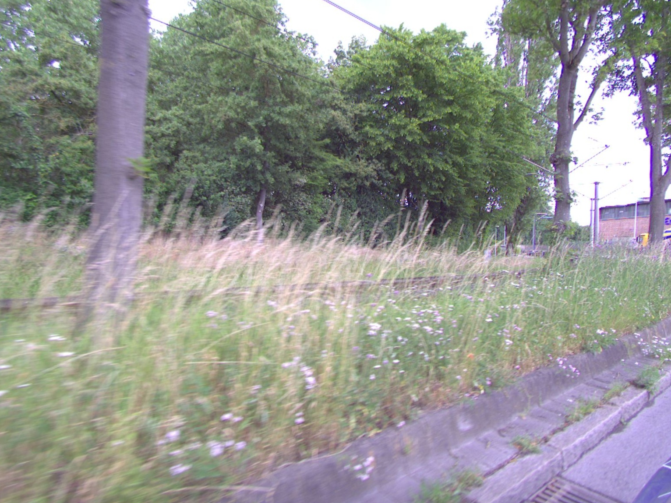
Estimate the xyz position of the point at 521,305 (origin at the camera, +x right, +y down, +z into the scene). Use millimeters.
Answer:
(2019, 561, 4765)

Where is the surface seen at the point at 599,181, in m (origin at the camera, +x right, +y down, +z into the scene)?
(21.25, -5.45, 35.45)

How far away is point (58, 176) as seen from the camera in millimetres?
14832

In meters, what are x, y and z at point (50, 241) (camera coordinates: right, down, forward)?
(-9.01, -0.29, 13.54)

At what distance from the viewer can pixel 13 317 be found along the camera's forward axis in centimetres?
264

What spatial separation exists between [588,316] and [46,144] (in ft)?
57.6

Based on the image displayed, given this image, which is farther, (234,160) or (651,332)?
(234,160)

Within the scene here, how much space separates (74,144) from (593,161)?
24.4 m

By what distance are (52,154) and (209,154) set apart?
18.8ft

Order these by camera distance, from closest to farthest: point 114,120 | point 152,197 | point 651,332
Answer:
1. point 114,120
2. point 651,332
3. point 152,197

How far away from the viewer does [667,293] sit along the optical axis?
22.9ft

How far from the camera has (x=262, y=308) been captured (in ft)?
34.1

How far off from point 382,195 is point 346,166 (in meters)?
3.35

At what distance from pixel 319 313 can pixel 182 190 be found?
30.7 ft

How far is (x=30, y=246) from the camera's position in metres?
13.3

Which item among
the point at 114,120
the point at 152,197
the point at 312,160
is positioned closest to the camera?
the point at 114,120

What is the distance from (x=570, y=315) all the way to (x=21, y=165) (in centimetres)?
1595

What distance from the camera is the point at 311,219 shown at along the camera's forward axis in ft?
71.3

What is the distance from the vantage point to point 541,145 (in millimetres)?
40291

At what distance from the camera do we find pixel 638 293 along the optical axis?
257 inches

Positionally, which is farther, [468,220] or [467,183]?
[468,220]

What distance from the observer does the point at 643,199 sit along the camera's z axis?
7816cm

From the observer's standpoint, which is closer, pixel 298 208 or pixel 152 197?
pixel 152 197
